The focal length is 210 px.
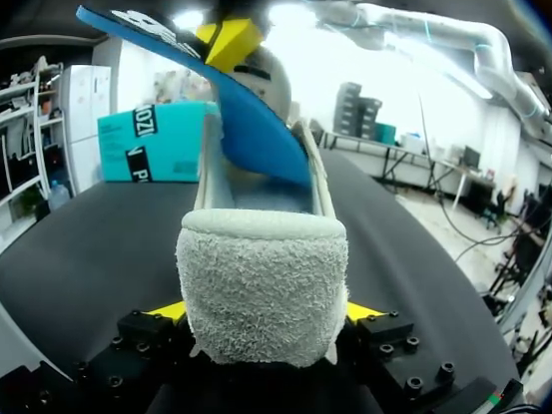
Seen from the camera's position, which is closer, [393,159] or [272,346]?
[272,346]

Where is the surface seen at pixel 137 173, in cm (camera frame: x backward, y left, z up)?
(-37.3, 29.1, 7.7)

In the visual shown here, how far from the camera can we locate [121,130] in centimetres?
33.1

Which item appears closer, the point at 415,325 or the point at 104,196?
the point at 415,325

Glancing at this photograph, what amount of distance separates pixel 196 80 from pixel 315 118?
6.303ft

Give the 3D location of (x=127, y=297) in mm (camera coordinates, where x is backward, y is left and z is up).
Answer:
(-131, 124, -74)

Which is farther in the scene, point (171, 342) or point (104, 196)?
point (104, 196)

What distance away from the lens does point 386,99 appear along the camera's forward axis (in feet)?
8.586

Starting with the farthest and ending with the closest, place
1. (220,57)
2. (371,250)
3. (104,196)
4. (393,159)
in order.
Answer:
(393,159)
(104,196)
(371,250)
(220,57)

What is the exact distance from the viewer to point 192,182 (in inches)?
15.08

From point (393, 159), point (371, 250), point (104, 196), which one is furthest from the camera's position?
point (393, 159)

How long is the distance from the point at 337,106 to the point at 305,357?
9.851 feet

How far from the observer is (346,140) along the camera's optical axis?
3046 mm

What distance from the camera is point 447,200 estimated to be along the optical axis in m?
3.113

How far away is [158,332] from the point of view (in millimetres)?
53

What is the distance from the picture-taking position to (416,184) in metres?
3.259

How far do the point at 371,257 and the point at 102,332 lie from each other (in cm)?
26.9

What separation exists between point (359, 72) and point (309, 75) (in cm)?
77.3

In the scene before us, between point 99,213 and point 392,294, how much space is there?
0.407 m

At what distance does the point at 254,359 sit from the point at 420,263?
0.793 feet

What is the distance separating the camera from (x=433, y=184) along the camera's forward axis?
3.197 metres

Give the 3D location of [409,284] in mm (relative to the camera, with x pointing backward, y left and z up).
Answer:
(-176, -140, -78)

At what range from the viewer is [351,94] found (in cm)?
234.8
